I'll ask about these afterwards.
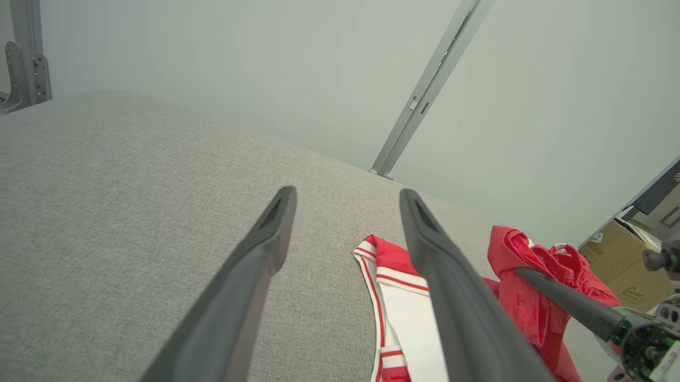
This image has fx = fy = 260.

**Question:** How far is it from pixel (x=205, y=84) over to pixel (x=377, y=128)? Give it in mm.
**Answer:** 486 mm

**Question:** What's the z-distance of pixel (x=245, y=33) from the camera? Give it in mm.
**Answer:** 624 mm

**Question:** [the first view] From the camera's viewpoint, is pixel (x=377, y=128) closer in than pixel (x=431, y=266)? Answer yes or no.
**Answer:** No

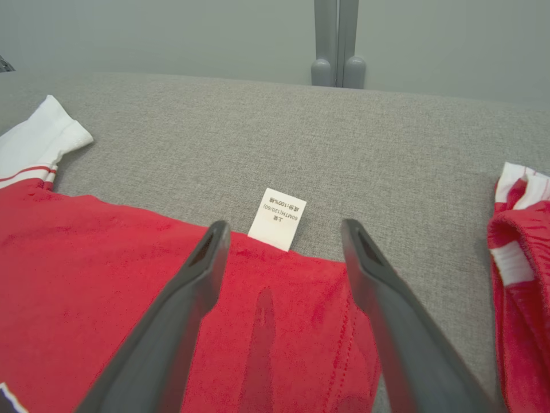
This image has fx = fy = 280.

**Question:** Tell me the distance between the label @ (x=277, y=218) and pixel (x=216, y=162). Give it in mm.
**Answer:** 83 mm

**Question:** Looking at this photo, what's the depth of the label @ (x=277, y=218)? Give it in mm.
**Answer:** 162 mm

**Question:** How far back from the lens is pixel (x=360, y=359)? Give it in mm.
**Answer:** 127 mm

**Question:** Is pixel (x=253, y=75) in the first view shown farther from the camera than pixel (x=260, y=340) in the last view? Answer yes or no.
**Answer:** Yes

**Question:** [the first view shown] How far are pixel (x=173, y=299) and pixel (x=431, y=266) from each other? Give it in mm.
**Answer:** 204 mm

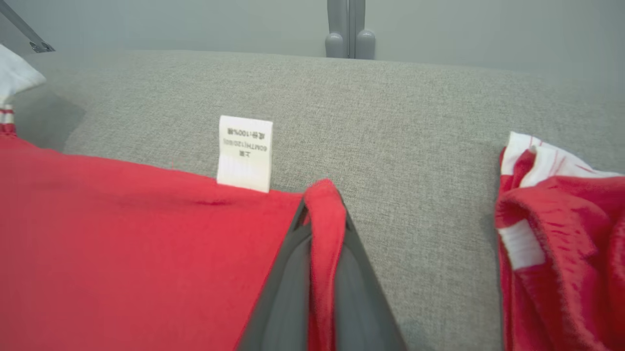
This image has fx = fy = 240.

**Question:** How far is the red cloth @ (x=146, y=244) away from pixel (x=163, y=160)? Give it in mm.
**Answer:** 69 mm

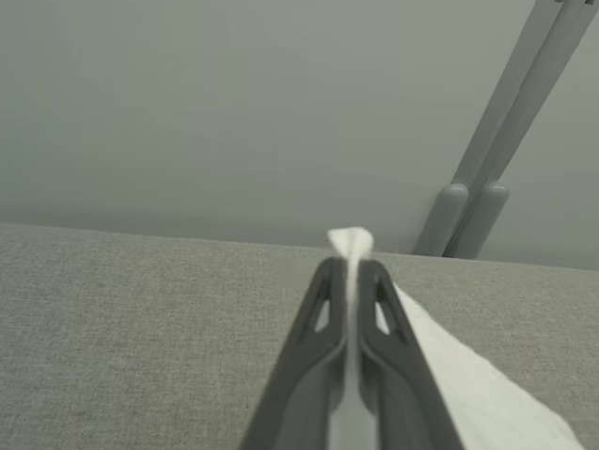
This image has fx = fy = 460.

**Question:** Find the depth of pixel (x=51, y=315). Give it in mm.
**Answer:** 197 mm

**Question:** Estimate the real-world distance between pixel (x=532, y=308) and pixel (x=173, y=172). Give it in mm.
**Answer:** 379 mm

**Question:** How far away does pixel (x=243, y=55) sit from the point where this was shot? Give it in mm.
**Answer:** 427 mm

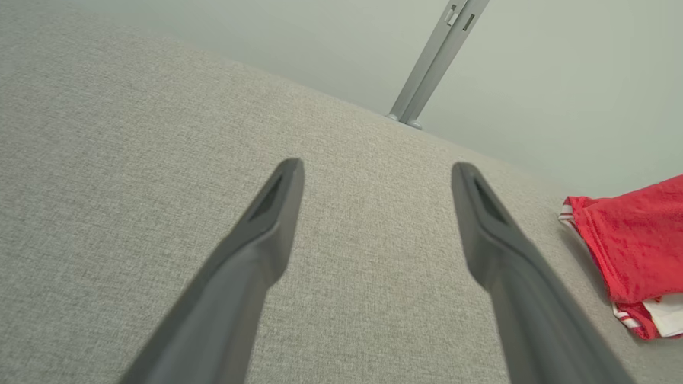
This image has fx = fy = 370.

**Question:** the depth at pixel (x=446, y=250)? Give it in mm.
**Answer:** 308 mm

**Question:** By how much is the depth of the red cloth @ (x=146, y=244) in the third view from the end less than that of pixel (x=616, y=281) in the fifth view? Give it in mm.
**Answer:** 218 mm

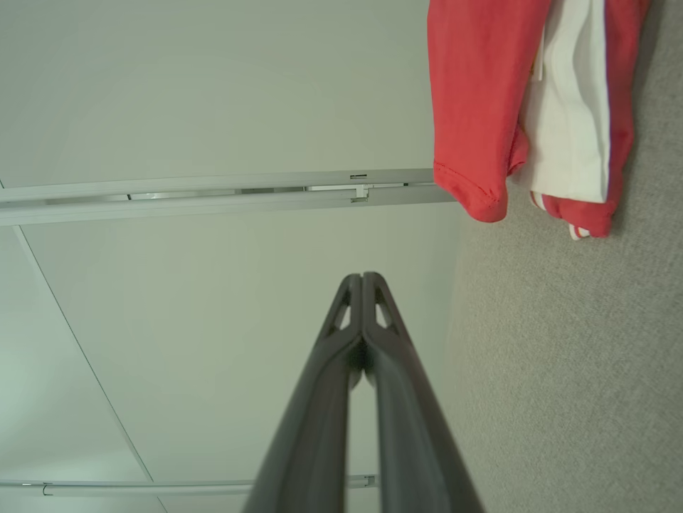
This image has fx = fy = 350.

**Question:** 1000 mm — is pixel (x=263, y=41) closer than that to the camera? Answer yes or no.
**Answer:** Yes

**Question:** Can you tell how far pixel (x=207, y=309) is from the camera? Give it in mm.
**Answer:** 678 mm

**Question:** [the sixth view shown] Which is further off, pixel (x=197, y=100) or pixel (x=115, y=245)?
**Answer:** Pixel (x=115, y=245)

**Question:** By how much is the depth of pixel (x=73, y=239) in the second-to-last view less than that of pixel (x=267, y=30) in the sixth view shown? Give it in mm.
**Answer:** 290 mm

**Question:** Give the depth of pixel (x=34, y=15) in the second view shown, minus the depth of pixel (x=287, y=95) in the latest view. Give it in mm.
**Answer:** 101 mm

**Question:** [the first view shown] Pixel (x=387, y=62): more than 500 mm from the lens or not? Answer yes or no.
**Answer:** Yes

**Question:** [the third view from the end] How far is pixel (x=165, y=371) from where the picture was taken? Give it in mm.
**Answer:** 184 mm

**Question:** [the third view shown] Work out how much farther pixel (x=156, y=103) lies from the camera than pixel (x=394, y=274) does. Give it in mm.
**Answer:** 98 mm

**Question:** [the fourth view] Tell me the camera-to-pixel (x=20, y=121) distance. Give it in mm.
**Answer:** 445 mm

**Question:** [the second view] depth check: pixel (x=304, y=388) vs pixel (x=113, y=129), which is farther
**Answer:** Pixel (x=113, y=129)

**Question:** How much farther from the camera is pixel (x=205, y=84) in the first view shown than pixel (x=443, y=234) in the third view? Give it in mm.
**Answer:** 554 mm

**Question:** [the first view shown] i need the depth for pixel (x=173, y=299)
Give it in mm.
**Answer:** 193 mm

